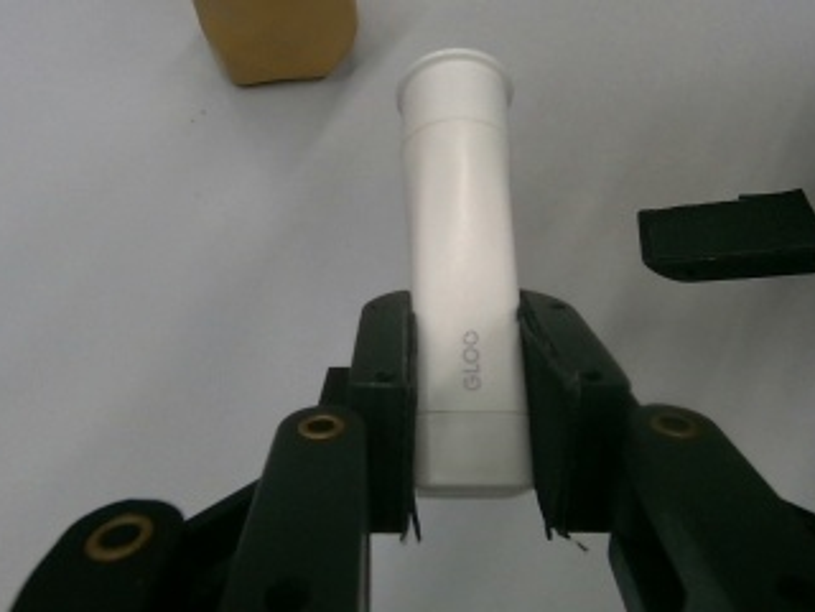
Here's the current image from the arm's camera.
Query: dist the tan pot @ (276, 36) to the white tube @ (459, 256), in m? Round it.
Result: 0.17 m
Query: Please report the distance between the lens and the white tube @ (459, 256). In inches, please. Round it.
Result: 3 in
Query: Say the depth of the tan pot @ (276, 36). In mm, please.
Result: 218 mm
